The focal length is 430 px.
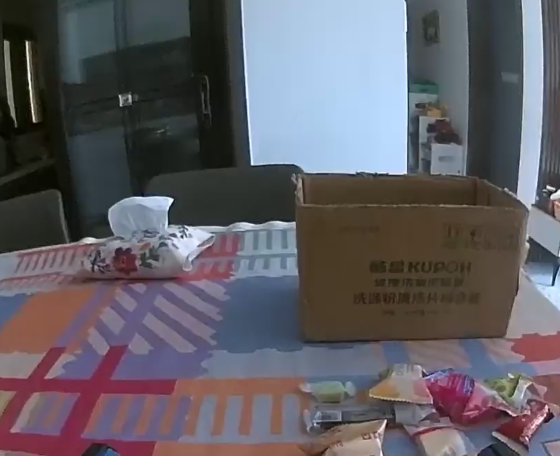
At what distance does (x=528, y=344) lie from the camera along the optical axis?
393 mm

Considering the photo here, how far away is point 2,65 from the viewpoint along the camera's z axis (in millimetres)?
2490

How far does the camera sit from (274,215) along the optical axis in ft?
2.957

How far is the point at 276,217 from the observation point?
0.908 m

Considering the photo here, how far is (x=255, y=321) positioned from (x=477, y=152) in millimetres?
3442

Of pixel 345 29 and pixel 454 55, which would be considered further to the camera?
pixel 454 55

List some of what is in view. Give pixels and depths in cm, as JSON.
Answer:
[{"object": "open cardboard box", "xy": [408, 271], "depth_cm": 39.2}, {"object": "patterned tablecloth", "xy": [82, 409], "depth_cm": 34.1}]

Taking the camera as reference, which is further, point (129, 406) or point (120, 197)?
point (120, 197)

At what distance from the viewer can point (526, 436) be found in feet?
0.835

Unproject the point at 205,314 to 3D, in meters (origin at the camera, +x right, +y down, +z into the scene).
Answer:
(-0.091, 0.103, 0.506)

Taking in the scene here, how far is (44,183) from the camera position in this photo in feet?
8.419

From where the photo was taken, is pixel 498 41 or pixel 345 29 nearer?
pixel 345 29

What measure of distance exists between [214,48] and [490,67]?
2.577 meters

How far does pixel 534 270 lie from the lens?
2.274m

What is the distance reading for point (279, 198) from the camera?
908 millimetres

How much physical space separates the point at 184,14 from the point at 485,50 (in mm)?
2656

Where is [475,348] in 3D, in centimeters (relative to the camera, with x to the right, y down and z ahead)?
(20.4, 11.8, 39.5)

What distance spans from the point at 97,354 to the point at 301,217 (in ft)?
0.889
